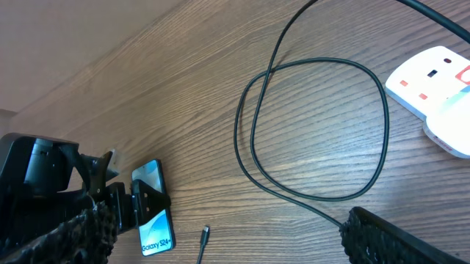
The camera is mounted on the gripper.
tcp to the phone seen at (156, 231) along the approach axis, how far 8.8 in
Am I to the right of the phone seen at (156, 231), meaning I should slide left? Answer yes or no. yes
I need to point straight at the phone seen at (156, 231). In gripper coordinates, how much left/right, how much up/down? left by 5.2 in / down by 9.9 in
